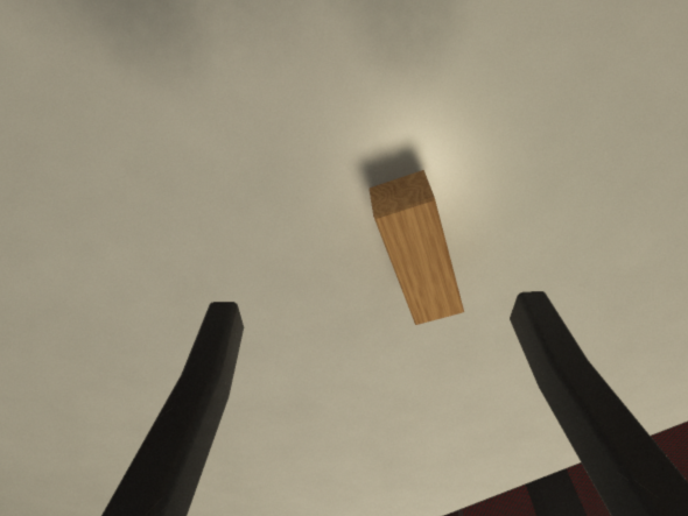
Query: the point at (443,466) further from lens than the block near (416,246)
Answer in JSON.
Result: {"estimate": true}
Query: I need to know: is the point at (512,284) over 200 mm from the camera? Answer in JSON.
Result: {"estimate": true}
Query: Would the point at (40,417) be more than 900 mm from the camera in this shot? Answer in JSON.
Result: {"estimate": false}
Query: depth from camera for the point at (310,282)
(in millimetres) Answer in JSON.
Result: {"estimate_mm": 273}
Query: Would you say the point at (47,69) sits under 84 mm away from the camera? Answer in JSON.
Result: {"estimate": false}
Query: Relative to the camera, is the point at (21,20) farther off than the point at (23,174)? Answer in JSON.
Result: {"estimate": false}
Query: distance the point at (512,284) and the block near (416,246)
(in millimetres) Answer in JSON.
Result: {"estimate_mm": 102}
